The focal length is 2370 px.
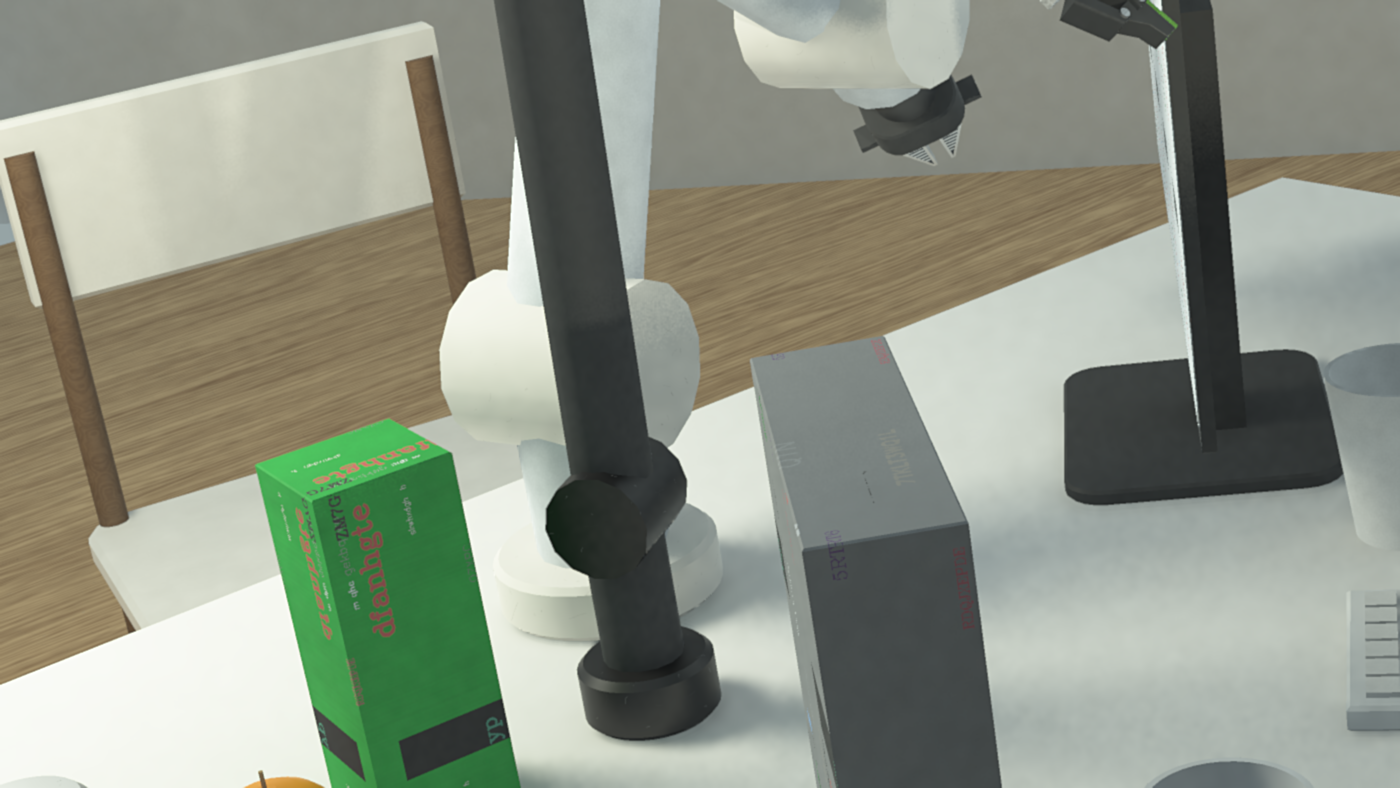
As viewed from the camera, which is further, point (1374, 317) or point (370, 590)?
point (1374, 317)

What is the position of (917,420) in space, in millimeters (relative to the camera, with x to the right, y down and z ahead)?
(77, 9, 841)

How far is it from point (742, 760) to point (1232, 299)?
470 millimetres

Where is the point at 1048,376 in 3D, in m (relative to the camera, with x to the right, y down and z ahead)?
(0.246, -0.012, 1.670)

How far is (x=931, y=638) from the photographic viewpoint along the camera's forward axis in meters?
0.766

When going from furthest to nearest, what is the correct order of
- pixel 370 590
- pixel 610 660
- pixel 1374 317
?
pixel 1374 317
pixel 610 660
pixel 370 590

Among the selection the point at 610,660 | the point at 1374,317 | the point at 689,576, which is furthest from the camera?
the point at 1374,317

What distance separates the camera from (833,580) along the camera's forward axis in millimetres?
756

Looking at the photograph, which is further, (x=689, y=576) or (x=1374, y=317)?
(x=1374, y=317)

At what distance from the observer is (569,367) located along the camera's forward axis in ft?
3.942

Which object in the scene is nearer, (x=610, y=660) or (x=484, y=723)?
(x=484, y=723)

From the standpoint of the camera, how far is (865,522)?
76.4 cm

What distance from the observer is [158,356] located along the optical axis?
4.292 m

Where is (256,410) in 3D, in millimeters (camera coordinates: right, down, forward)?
(-734, 27, 3921)

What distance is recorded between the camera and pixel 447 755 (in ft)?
3.866

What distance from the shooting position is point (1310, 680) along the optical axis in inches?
47.60

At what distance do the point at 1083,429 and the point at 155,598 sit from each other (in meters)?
0.891

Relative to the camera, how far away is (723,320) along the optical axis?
398.4 cm

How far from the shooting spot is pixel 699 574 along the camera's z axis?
1396mm

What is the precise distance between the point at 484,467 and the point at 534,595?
2.771 ft

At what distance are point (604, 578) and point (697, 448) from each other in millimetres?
421

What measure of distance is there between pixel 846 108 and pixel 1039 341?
2.940 meters

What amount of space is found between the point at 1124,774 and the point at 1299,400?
0.459m
